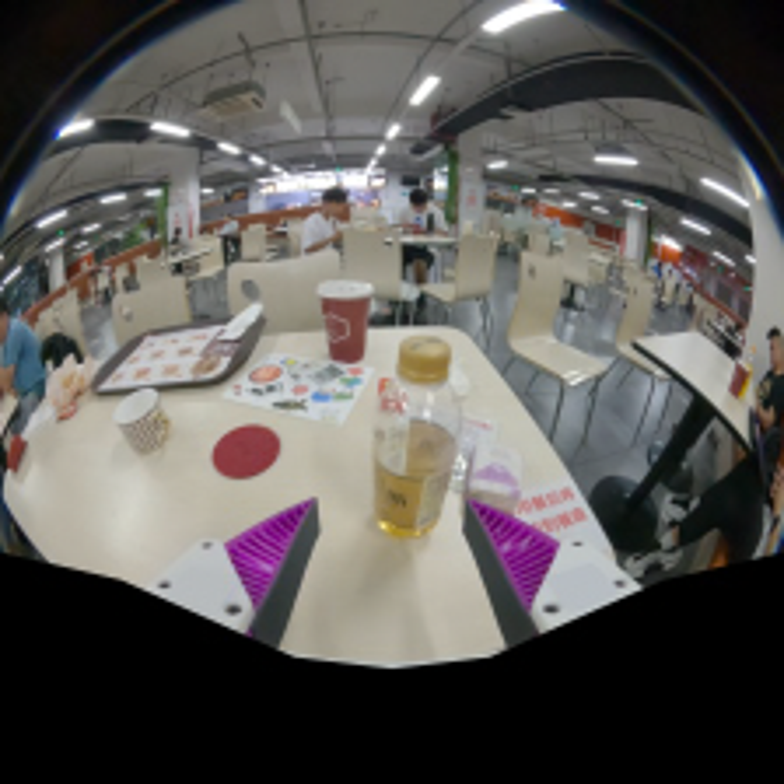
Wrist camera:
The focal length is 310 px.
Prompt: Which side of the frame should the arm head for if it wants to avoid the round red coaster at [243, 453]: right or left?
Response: right

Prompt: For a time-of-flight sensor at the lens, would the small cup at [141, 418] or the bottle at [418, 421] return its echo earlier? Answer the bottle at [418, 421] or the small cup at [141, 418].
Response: the bottle

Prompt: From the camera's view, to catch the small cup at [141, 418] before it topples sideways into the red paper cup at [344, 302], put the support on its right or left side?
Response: right

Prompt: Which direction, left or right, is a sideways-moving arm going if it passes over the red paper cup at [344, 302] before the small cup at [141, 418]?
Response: left

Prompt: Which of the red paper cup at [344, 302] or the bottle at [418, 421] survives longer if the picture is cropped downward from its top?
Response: the bottle

